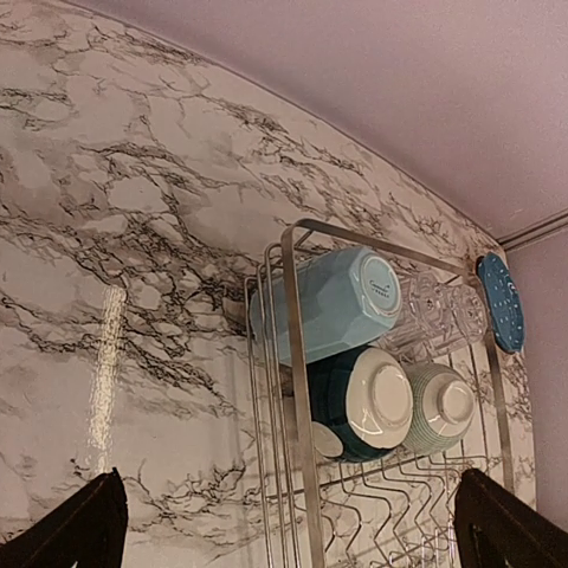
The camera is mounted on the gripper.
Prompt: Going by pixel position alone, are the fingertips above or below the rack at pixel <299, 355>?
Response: below

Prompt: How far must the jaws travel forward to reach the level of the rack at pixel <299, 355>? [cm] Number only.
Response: 16.4

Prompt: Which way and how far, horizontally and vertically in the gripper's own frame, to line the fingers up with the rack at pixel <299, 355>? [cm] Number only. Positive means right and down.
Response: [0.8, 6.5]

